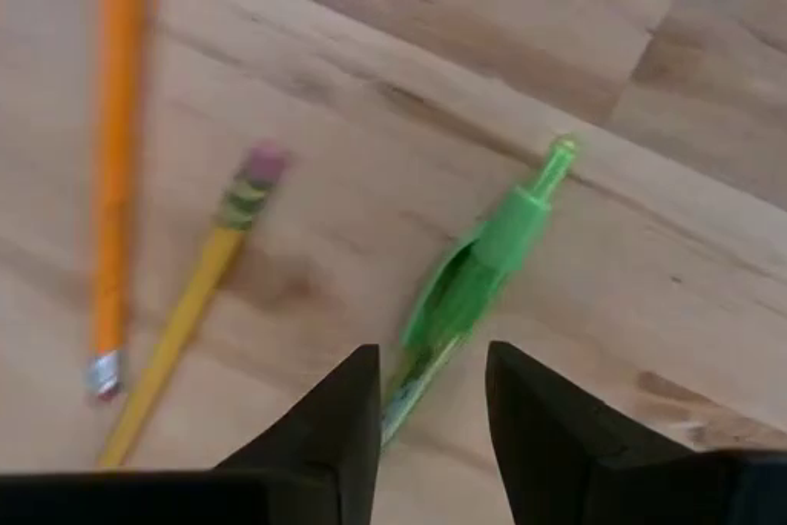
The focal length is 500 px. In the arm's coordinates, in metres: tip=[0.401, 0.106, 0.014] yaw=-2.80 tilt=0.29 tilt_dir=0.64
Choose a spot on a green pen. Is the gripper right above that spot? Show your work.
Green pen: at (474, 277)
Spot straight below the gripper: (442, 331)
Error right in the picture: about 0.007 m
Error up in the picture: about 0.016 m
Picture right, in the arm's axes = (cos(yaw), sin(yaw)) = (cos(-2.80), sin(-2.80)) = (-0.942, -0.335)
Picture up, in the arm's axes = (-sin(yaw), cos(yaw)) = (0.335, -0.942)
Move = error right * picture right + error up * picture up = 0.007 * (-0.942, -0.335) + 0.016 * (0.335, -0.942) = (-0.001, -0.017) m
Goal = tip + move = (0.401, 0.106) + (-0.001, -0.017) = (0.400, 0.089) m
Distance to move = sqrt((-0.001)^2 + (-0.017)^2) = 0.017 m
Lined up (within 0.02 m)? 0.017 < 0.02, so yes
